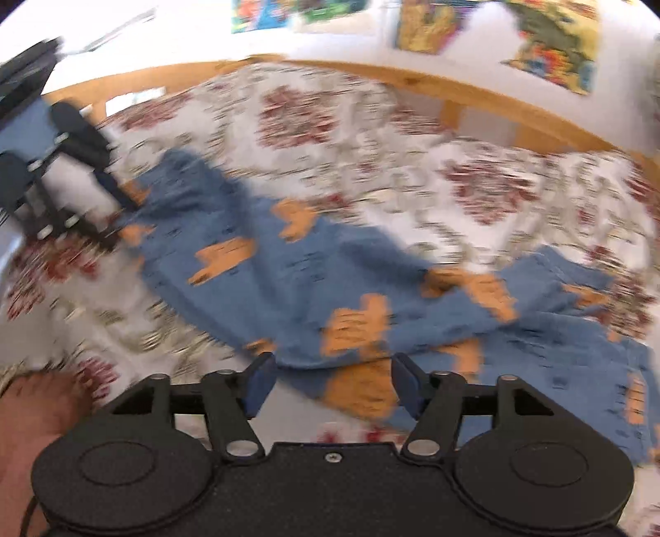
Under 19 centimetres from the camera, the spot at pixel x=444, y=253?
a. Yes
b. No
b. No
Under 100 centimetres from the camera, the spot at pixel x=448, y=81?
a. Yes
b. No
a. Yes
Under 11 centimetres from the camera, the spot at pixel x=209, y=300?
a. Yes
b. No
b. No
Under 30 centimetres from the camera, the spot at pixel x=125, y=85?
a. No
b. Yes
a. No
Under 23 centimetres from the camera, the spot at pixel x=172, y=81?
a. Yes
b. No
b. No
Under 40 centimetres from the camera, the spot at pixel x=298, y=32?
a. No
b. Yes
a. No
